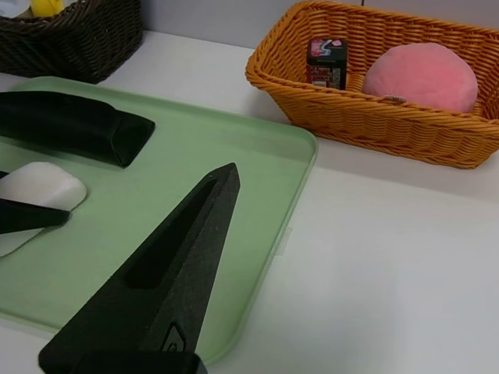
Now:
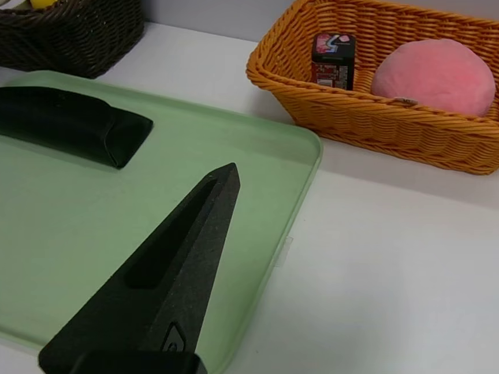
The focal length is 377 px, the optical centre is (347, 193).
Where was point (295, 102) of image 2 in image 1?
[292, 102]
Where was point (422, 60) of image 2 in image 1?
[409, 62]
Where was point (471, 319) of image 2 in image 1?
[460, 299]
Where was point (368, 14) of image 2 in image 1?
[358, 20]
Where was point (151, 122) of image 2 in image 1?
[153, 123]
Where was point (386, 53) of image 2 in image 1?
[376, 57]
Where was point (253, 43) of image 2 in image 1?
[250, 49]
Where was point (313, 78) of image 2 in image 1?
[308, 80]
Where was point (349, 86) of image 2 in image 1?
[342, 87]
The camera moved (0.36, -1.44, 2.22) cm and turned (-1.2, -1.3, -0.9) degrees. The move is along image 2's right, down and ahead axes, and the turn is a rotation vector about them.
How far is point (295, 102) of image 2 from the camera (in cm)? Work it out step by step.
In image 1: (292, 102)
Lens distortion: small
Without the rotation = (292, 102) rotated by (1.2, 1.3, 0.9) degrees = (302, 93)
Shift in y = 93 - 102 = -9 px, too small to triangulate
Depth ≈ 35.6 cm
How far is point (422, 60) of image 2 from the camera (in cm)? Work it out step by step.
In image 1: (409, 62)
Lens distortion: small
Without the rotation = (409, 62) rotated by (1.2, 1.3, 0.9) degrees = (420, 54)
Shift in y = 54 - 60 = -6 px, too small to triangulate
Depth ≈ 34.3 cm
